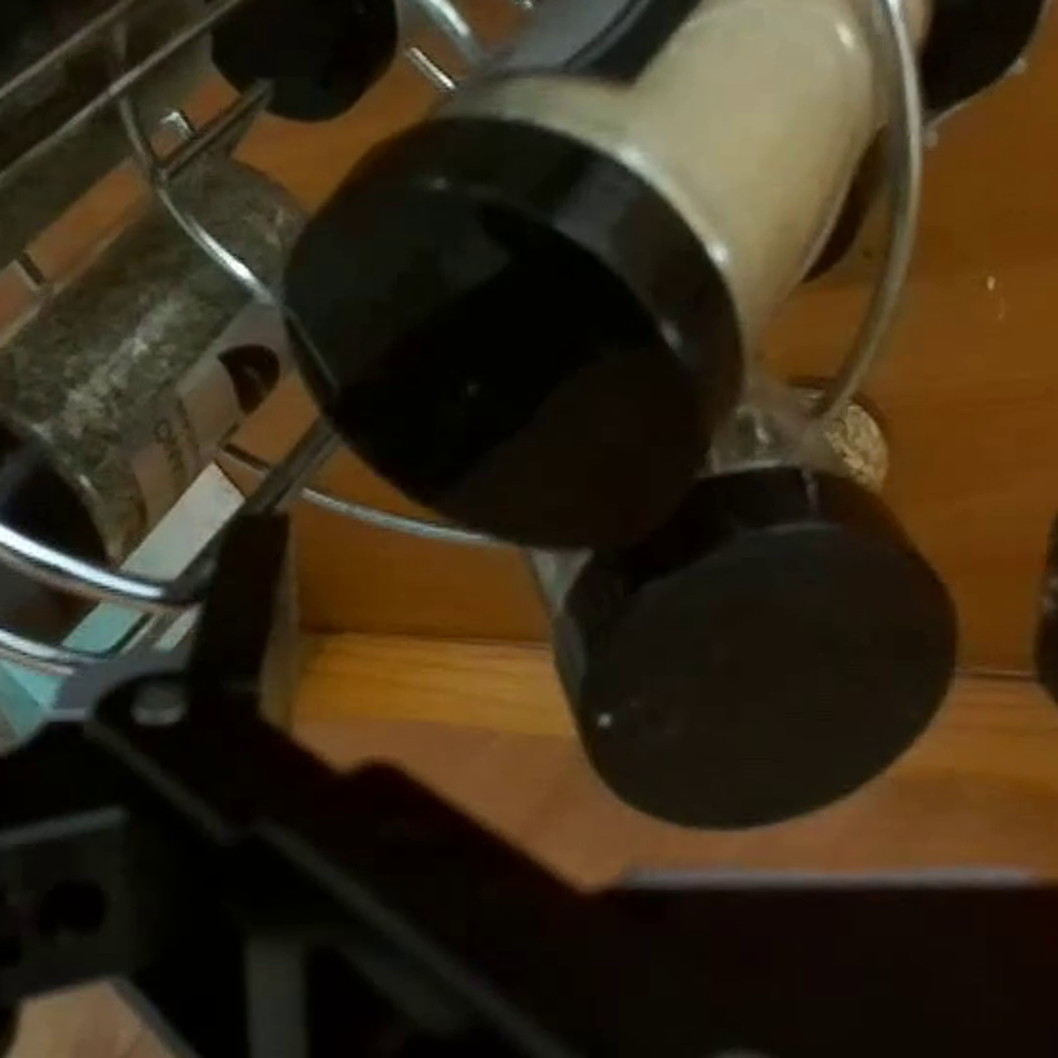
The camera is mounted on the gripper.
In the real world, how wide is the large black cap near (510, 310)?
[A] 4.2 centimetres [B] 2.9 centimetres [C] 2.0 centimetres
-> A
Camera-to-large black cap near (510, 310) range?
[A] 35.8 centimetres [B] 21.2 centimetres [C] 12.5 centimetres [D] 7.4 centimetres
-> C
